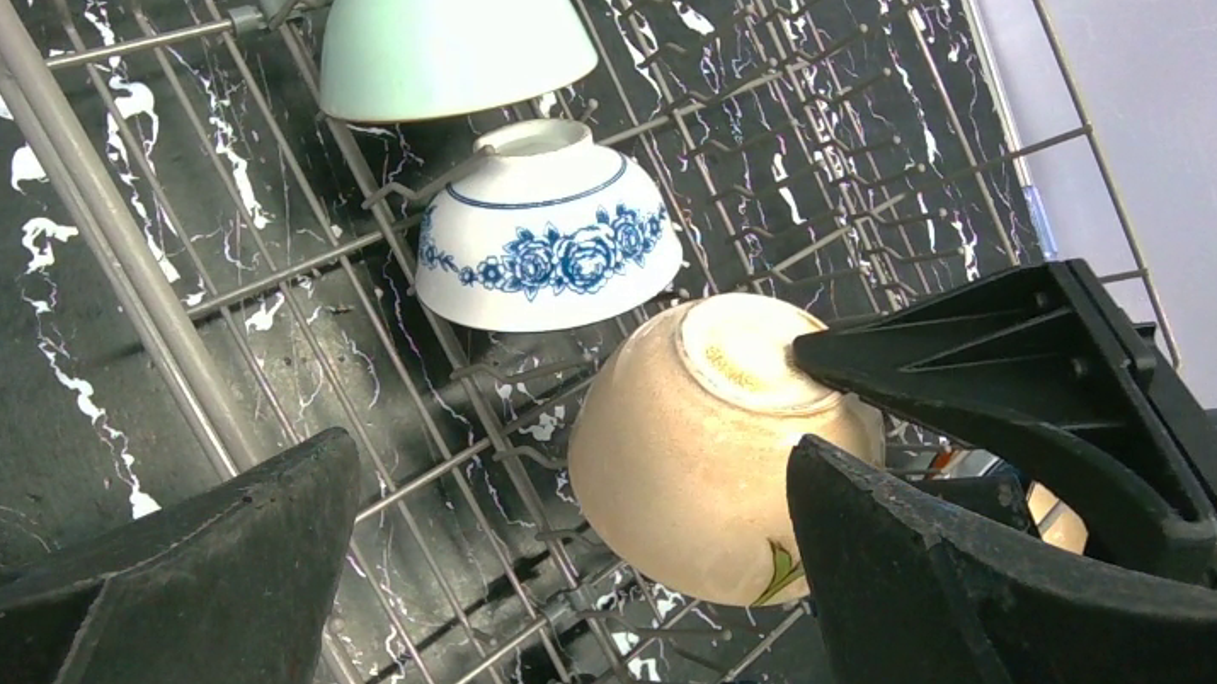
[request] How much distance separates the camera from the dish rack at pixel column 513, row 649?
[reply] Approx. 37.8 cm
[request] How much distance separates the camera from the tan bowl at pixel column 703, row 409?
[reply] Approx. 22.5 cm
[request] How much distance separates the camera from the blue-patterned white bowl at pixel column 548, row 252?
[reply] Approx. 27.4 cm
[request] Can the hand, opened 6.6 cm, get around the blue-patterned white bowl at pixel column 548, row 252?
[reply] No
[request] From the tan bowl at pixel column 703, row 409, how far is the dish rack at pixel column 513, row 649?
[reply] Approx. 21.7 cm
